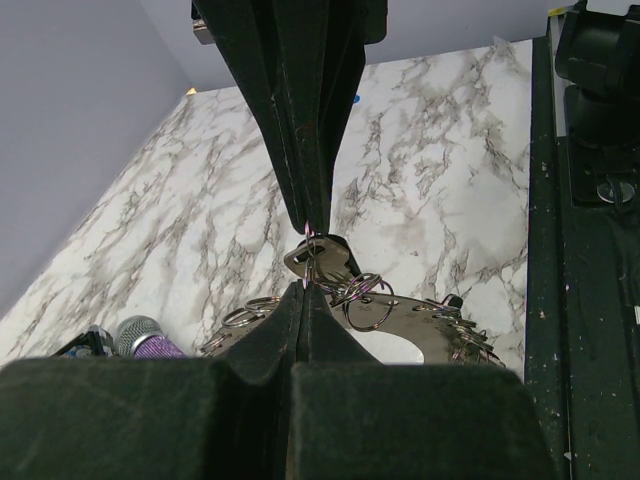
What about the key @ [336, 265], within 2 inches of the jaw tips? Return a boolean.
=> true
